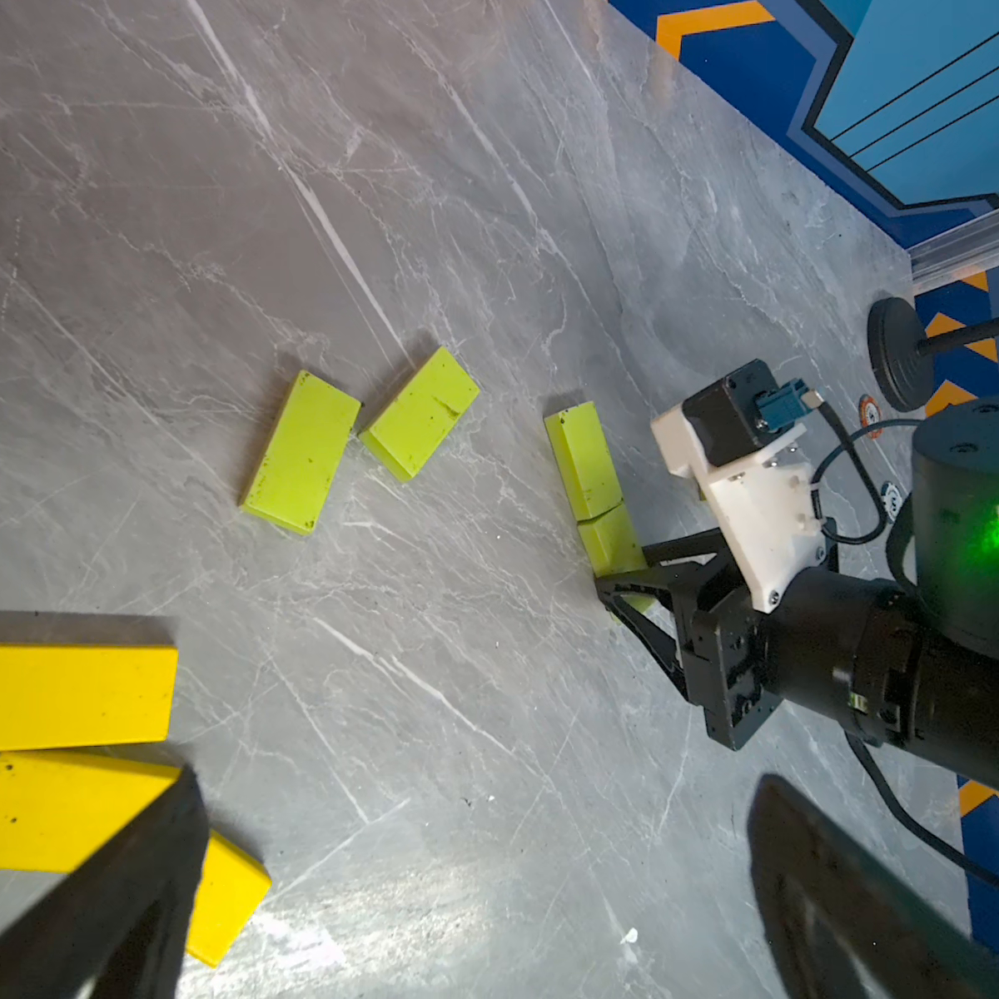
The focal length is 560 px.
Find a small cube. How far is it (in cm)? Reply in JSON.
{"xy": [236, 882], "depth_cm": 20.2}
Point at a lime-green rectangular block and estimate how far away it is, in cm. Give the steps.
Position in the image: (575, 431)
Edges: (568, 409), (601, 514)
Span in pixels = √((601 - 568)² + (514 - 409)²) = 110 px
Actual span ≈ 5.9 cm
Depth = focal length × actual span / span in pixels = 560 × 5.9 / 110 = 30.0 cm
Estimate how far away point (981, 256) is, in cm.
63.5
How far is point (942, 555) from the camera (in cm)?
18.1
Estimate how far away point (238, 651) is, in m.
0.225
